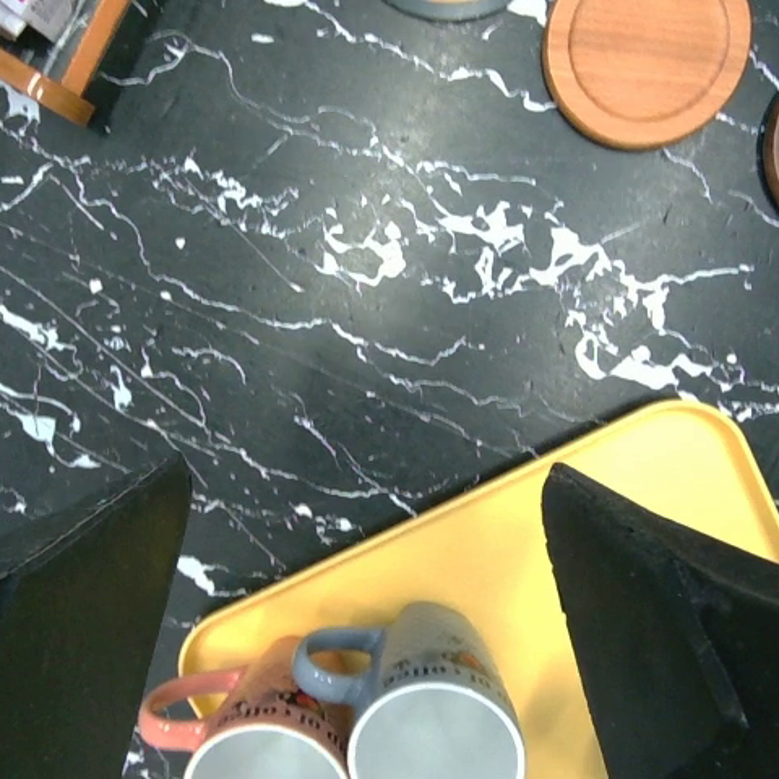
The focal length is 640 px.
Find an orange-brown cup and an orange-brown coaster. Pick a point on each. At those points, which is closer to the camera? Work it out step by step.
Orange-brown cup: pixel (271, 731), depth ≈ 24.6 cm
Orange-brown coaster: pixel (638, 72), depth ≈ 28.2 cm
Depths: 24.6 < 28.2
Closer: orange-brown cup
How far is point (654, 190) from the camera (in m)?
0.295
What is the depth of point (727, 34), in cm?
27.7
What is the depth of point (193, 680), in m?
0.303
